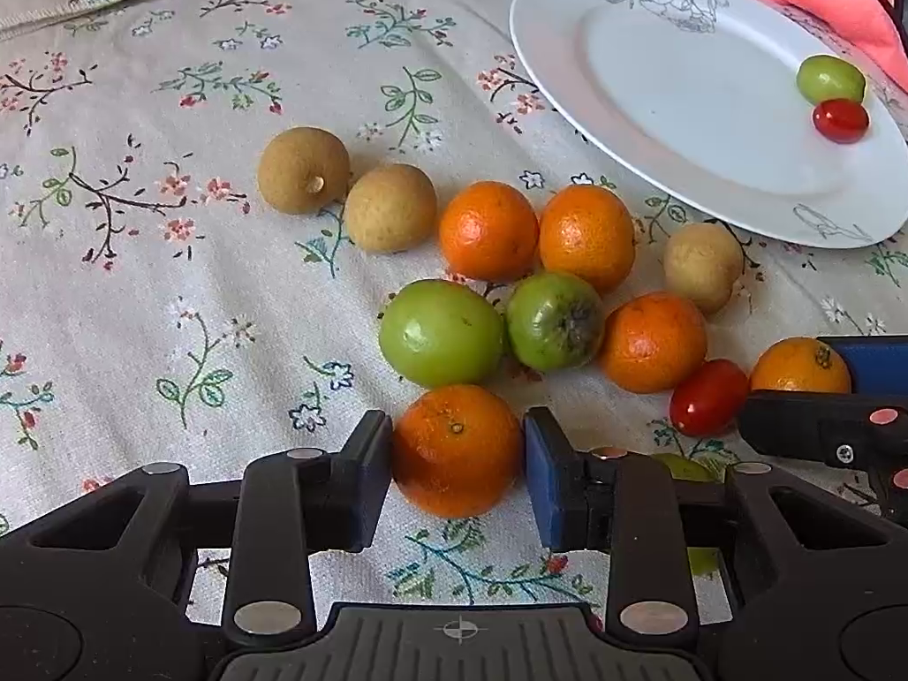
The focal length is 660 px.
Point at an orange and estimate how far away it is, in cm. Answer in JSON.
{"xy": [459, 439], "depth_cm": 14.6}
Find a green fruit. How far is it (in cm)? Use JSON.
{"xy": [440, 332], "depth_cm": 16.7}
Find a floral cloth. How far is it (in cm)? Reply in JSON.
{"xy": [96, 304], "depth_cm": 18.3}
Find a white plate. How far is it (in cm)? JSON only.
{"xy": [675, 69], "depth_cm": 28.6}
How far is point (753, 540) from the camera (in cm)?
7.6
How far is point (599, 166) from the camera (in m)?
0.242
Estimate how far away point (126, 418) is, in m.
0.164
